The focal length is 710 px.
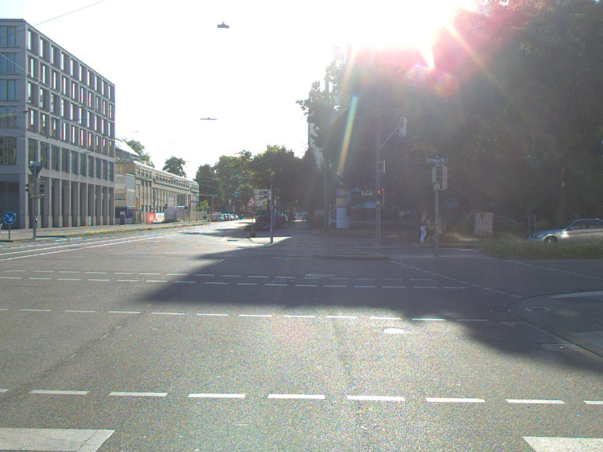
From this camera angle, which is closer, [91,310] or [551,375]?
[551,375]

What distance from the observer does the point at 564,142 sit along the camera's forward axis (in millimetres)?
47405

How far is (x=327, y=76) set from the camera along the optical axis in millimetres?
51203

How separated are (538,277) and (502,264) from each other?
403 centimetres

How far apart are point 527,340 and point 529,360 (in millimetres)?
1329

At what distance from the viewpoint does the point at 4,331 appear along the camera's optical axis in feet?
30.8

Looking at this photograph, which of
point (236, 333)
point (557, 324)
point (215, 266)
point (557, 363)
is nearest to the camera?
point (557, 363)

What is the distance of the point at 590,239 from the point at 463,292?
1352cm

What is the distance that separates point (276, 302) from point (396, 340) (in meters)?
4.11

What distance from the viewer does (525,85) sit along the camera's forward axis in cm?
4219

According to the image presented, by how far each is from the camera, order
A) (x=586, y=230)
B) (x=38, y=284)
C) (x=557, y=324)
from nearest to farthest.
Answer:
(x=557, y=324)
(x=38, y=284)
(x=586, y=230)

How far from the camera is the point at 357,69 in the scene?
49752 millimetres

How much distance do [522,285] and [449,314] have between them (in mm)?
5551

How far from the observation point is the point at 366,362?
25.8 ft

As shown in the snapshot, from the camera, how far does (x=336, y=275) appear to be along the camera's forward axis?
18.9 metres

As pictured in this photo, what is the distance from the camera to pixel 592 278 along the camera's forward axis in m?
18.2

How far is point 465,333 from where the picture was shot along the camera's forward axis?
10.0 meters

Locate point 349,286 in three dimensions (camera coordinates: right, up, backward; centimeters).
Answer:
(111, -133, -1629)

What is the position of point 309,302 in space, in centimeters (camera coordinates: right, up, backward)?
(14, -136, -1325)

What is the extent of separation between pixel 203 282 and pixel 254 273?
9.15ft

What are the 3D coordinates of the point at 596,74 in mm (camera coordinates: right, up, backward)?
(18324, 8988, -43184)

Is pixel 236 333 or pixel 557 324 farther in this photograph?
pixel 557 324

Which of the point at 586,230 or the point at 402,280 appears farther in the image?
the point at 586,230
